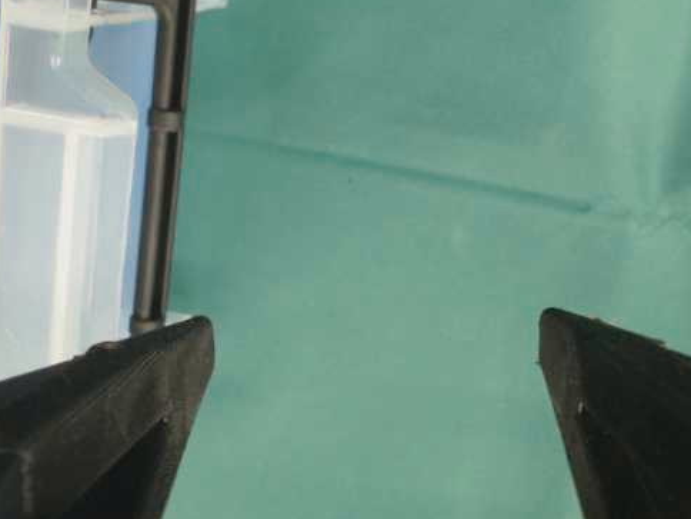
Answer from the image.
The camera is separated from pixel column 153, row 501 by 13.5 cm.
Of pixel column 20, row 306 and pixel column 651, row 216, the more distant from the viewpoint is pixel column 651, row 216.
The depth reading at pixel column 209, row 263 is 37.1 cm.
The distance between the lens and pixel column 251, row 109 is 35.4 cm.
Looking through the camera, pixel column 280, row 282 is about 37.0 cm away.
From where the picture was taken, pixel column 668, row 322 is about 36.0 cm away.
